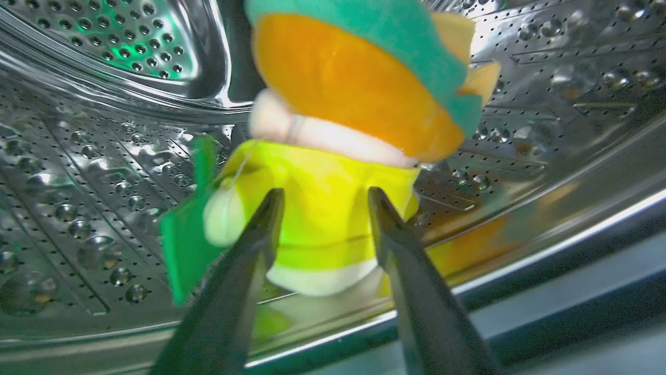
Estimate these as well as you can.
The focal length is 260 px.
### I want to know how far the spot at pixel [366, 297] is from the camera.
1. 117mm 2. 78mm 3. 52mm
1

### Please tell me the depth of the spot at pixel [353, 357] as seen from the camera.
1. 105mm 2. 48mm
1

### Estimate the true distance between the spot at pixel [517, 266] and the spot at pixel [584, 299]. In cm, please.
2.4cm

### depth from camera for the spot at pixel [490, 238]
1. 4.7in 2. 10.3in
1

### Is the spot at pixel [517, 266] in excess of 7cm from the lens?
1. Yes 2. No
1

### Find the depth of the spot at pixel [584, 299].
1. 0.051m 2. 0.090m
2

